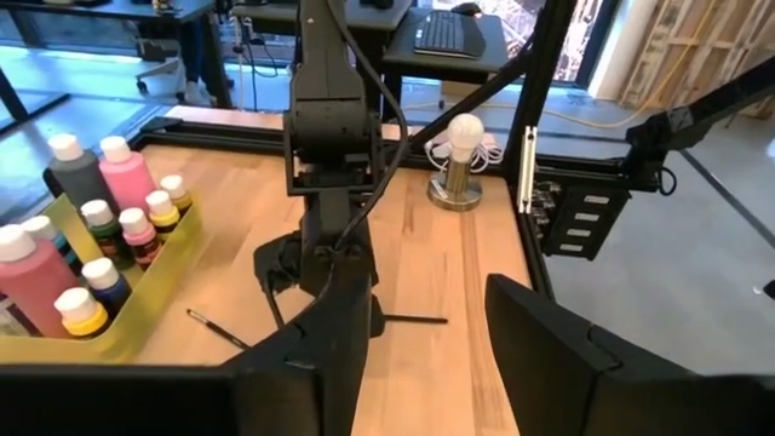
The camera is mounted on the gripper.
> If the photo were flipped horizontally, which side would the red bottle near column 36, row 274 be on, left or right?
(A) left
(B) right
(B)
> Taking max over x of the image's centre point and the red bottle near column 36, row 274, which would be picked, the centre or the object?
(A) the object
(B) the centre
(B)
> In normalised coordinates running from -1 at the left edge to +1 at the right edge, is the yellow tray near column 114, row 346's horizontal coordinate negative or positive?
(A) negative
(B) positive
(A)
